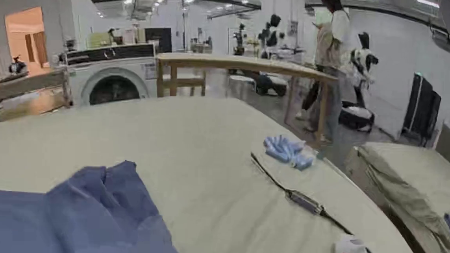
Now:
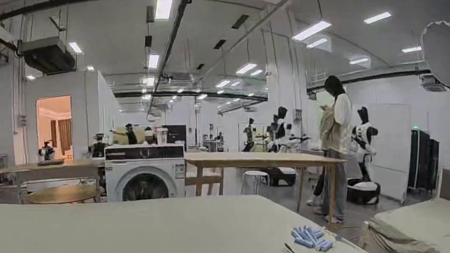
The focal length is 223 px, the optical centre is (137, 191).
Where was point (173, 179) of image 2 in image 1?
[143, 80]
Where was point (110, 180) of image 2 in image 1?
[74, 86]
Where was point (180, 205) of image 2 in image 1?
[145, 107]
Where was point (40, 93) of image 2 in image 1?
[8, 9]
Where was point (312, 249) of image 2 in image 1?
[285, 165]
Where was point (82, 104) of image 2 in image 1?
[54, 14]
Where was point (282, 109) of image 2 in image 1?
[275, 18]
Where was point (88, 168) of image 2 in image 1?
[52, 77]
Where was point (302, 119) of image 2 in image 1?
[297, 31]
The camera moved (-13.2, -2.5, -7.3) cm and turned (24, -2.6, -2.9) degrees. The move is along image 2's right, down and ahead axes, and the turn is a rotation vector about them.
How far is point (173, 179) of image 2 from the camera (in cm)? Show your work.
Match in image 1: (143, 80)
Lens distortion: too large to triangulate
Depth: about 163.5 cm
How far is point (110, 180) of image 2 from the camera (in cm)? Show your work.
Match in image 1: (74, 86)
Lens distortion: too large to triangulate
Depth: about 163.1 cm
